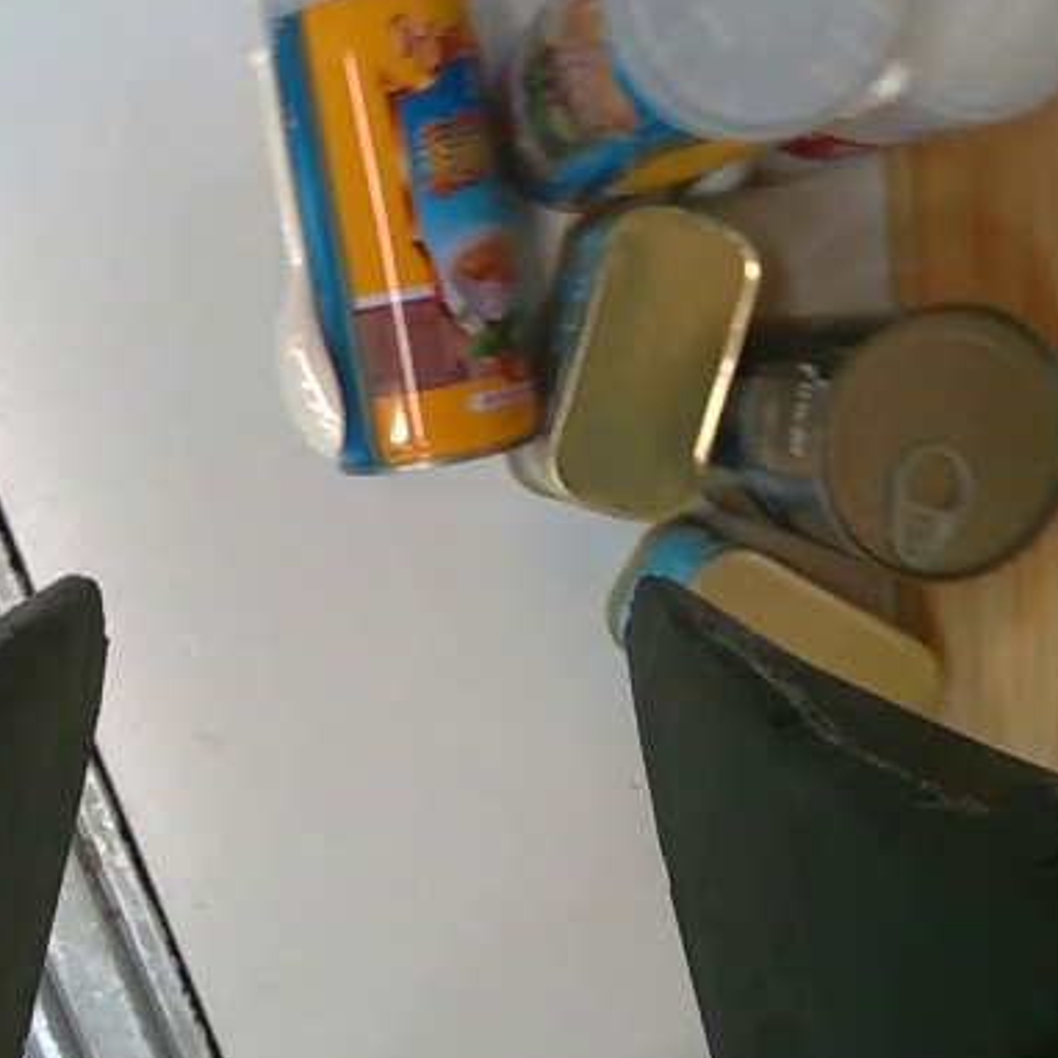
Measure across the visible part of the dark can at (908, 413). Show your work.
Real span ≈ 6.9 cm
Edge pixels: (854, 549), (952, 305)
Span in the image = √((952 − 854)² + (549 − 305)²) = 263 px
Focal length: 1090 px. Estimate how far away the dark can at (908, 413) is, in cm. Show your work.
Depth = focal length × real span ÷ span in the image = 1090 × 6.9 ÷ 263 = 28.6 cm
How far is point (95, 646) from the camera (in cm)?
14.3
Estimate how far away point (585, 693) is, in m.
0.39
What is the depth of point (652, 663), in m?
0.14
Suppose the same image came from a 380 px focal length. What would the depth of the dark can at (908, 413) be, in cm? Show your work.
Depth = focal length × real span ÷ span in the image = 380 × 6.9 ÷ 263 = 10.0 cm
